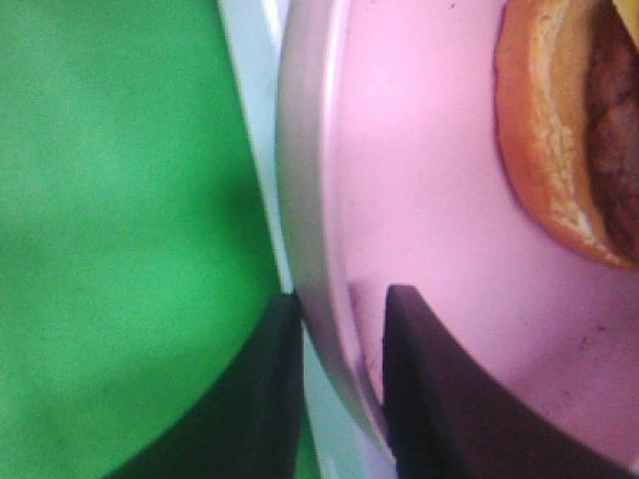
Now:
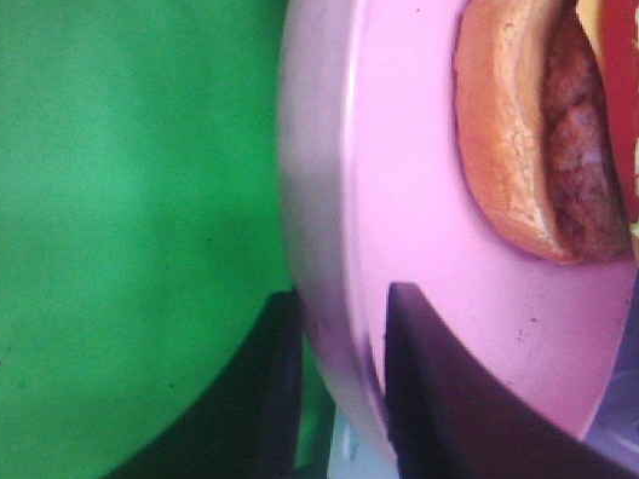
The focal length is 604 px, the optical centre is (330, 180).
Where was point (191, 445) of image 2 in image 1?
on the gripper
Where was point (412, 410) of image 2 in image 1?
on the gripper
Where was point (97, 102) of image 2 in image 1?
out of view
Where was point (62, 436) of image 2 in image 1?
out of view
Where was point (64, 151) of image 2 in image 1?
out of view
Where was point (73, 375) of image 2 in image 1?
out of view
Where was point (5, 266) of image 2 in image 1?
out of view
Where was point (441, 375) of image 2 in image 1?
on the gripper
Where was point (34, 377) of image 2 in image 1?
out of view
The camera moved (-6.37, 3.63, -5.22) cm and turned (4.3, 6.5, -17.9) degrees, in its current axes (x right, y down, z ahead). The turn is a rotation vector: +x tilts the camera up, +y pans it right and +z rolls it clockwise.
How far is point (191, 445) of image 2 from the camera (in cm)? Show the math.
Same point in image 1: it moves with the camera, so can't triangulate
Depth ≈ 7.0 cm
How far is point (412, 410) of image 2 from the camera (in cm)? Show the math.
Same point in image 1: it moves with the camera, so can't triangulate
Depth ≈ 9.0 cm
